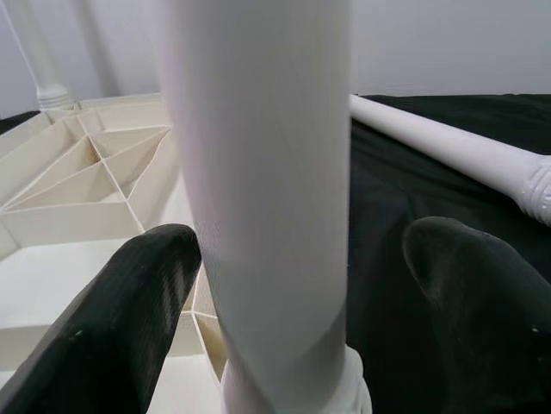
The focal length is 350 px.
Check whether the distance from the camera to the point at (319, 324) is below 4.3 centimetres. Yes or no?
No.
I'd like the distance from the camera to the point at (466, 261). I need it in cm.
I'd say 7 centimetres.
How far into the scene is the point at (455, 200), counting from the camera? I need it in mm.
292 millimetres from the camera.
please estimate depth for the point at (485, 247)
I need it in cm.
Roughly 7 centimetres from the viewpoint.
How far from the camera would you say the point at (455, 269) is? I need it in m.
I'd estimate 0.08 metres.
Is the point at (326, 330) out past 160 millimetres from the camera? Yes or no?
No.
